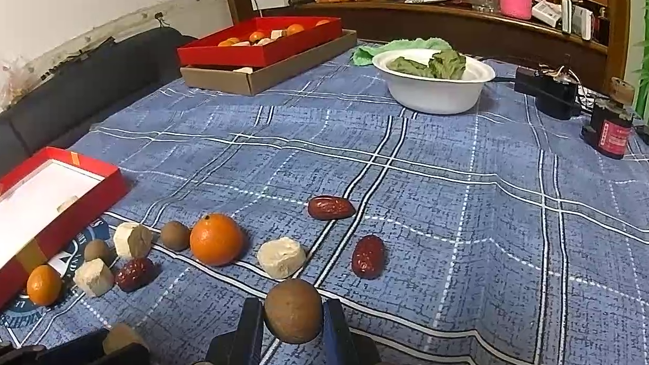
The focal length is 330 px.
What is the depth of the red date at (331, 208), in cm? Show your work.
Physical size: about 3.3 cm
Edges: (307, 208), (354, 208)
Size in the image = 354 - 307 = 47 px
Distance from the camera = focal length * physical size / size in the image = 330 * 3.3 / 47 = 23.2 cm
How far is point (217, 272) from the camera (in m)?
0.213
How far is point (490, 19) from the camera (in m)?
0.519
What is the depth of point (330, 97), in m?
0.403
